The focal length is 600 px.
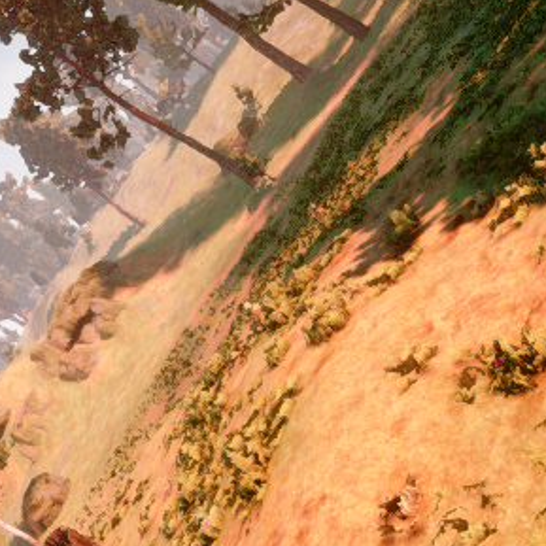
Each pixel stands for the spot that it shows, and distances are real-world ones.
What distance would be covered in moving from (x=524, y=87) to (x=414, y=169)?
321 cm

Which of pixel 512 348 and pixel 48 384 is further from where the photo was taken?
pixel 48 384

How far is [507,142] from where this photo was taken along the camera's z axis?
403 inches

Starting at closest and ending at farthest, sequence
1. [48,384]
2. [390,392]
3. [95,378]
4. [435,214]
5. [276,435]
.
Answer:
[390,392]
[276,435]
[435,214]
[95,378]
[48,384]

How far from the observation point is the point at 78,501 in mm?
36681

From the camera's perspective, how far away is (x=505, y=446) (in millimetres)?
5493

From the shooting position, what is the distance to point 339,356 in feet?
27.2

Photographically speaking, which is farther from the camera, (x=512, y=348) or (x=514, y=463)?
(x=512, y=348)

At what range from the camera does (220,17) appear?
50.5 metres

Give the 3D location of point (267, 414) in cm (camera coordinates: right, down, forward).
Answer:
(-12, 201, 859)

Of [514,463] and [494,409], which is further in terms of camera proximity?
[494,409]

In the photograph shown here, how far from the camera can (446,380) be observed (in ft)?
21.9

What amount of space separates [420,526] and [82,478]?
38.2 metres

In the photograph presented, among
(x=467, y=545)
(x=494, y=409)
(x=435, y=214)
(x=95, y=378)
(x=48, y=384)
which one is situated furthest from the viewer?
(x=48, y=384)

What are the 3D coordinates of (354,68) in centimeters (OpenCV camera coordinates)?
(501, -1319, 4031)

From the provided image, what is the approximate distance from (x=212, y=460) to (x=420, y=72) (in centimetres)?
1649

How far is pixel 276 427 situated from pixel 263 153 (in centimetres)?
4350

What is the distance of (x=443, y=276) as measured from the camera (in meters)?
8.66

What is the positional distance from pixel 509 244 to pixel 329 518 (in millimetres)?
4187

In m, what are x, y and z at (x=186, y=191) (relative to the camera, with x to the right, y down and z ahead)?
(-11.06, -9.99, 74.07)

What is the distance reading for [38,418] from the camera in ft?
168

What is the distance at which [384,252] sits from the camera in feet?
35.8

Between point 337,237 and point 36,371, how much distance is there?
155 feet
